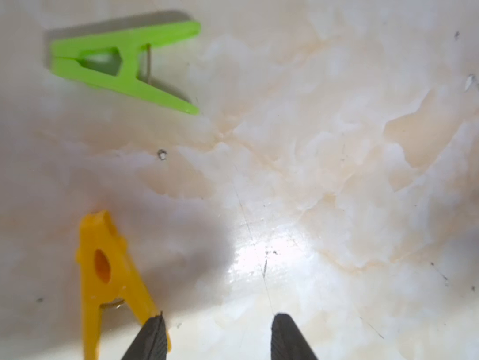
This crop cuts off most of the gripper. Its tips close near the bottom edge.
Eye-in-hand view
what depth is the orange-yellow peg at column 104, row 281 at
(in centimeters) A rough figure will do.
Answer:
10 centimeters
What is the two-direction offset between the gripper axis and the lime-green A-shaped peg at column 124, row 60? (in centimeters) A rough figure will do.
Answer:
3 centimeters left / 7 centimeters up
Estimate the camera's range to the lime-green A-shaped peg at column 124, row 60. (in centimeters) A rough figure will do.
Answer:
9 centimeters
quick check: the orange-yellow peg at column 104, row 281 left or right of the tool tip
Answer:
Left
